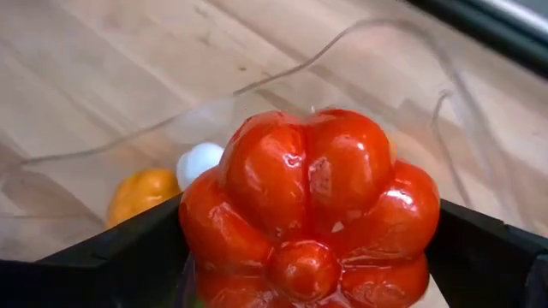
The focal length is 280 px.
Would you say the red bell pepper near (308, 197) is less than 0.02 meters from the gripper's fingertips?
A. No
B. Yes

A

